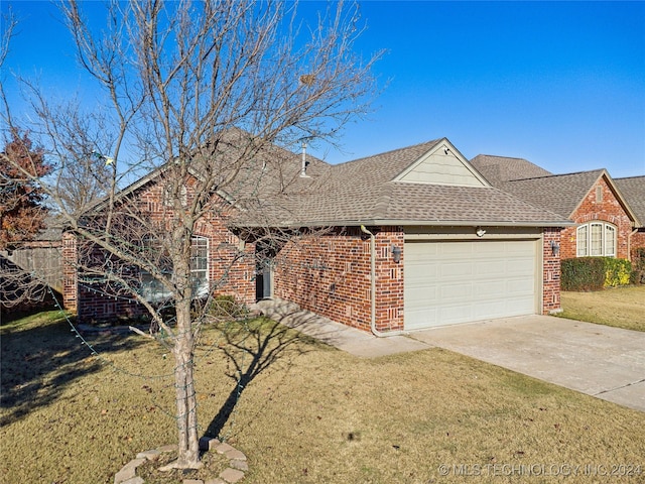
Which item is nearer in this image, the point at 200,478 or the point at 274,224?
the point at 200,478

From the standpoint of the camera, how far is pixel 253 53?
4305 mm

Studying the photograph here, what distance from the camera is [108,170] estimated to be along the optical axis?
15.4 ft

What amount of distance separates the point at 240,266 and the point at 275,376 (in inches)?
240

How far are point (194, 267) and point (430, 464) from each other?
9.17 metres

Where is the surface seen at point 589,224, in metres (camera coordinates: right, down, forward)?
(11.78, -0.78, 19.44)

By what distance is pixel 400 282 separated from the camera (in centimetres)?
984

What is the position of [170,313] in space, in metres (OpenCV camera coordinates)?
(-4.06, 1.90, 11.77)

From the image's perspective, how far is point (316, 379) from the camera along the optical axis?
6770 millimetres

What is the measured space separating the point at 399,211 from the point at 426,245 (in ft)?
3.85

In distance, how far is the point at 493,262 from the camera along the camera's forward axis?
1148 centimetres

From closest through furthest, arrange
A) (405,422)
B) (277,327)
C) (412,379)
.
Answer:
(405,422) < (412,379) < (277,327)

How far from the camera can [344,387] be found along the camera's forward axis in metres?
6.42

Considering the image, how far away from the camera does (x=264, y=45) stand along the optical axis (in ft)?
14.4

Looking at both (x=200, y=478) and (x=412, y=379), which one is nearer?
(x=200, y=478)

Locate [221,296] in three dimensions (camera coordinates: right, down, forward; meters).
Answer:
(-2.74, 1.48, 11.88)

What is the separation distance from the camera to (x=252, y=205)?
564 cm

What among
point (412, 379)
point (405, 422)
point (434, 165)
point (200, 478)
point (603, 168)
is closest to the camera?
point (200, 478)

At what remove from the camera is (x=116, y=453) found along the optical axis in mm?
4523

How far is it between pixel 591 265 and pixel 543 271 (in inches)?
280

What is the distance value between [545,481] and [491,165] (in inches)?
1082

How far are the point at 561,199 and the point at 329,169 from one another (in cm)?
1055

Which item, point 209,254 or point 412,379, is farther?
point 209,254
